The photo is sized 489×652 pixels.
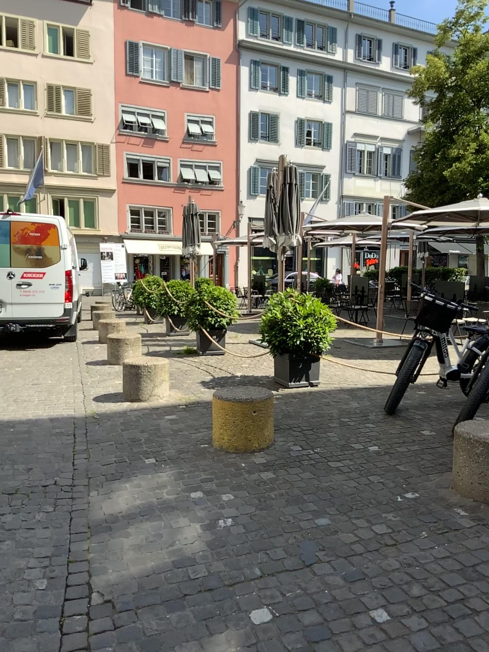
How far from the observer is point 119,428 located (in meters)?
4.75

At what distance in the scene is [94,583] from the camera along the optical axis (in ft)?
8.07

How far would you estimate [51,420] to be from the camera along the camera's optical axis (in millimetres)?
4902

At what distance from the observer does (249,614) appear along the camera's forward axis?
2250mm

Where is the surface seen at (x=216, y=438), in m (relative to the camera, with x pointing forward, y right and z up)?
(4.27, -0.23, -0.90)

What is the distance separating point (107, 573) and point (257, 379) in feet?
7.83

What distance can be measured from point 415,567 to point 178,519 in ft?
4.21

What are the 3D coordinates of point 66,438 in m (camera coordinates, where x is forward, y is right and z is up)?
(4.46, -1.47, -0.94)

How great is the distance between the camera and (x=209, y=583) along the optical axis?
2467 mm

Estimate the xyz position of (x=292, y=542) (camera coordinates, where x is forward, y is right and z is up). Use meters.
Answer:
(2.81, 0.25, -1.13)

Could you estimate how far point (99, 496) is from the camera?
11.0 feet

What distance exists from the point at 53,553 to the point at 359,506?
171cm

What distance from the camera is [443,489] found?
3.48 metres

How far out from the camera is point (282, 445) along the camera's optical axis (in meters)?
4.28

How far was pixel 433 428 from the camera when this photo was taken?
4.73m

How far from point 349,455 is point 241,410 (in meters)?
0.87
